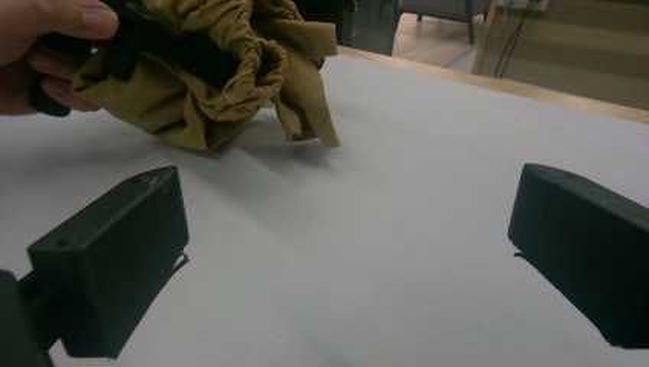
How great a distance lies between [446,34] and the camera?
10.981 ft

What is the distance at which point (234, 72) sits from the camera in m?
0.225

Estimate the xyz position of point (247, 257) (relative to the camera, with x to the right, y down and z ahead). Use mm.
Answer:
(-45, 44, 194)

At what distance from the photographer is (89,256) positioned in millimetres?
56

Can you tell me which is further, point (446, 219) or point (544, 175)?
point (446, 219)

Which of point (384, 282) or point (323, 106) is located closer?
point (384, 282)

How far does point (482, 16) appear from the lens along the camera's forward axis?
335.0 cm

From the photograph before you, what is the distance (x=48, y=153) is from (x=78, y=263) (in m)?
0.298

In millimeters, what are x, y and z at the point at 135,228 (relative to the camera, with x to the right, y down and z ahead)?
(-38, 9, 67)

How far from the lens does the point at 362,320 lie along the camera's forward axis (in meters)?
0.164

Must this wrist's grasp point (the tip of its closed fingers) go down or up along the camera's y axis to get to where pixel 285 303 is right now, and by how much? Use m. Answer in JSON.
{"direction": "down", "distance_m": 0.055}

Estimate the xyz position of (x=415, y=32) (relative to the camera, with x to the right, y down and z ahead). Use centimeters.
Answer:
(92.9, -152.5, 335.8)

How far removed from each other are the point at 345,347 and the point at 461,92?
339 millimetres

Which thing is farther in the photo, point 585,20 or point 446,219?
point 585,20

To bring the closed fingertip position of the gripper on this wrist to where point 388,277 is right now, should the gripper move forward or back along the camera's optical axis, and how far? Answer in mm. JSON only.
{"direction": "forward", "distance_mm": 71}

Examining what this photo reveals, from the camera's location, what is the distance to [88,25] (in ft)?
0.649

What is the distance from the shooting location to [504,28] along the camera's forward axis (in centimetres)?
133.3

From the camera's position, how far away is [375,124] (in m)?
0.327

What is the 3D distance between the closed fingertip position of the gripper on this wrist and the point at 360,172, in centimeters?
15.3

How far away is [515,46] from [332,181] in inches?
56.81

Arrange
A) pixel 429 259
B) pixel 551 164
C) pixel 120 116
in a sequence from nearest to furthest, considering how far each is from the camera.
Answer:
pixel 429 259
pixel 120 116
pixel 551 164

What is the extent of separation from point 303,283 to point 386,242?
2.28 inches

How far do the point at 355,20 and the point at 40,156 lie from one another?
5.626 feet

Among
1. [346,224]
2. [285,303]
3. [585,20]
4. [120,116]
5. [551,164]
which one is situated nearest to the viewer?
[285,303]

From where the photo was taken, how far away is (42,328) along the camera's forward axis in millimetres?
53

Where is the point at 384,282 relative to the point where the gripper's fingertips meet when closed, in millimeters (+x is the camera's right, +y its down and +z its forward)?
(24, 47, 69)

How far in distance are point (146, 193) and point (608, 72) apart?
1625 mm
